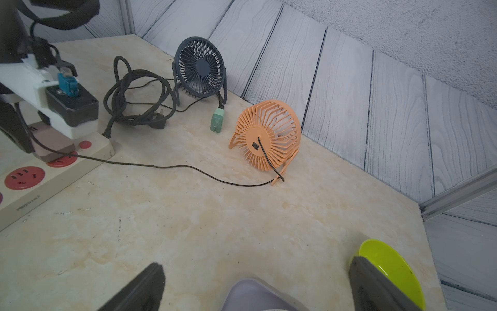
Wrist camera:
Width-wise, the orange desk fan comes in at 14 cm.
In this image, the depth of the green plug is roughly 42 cm.
The distance separating the orange desk fan at <268, 124> and the green plug at <216, 122> is roughly 14 cm.
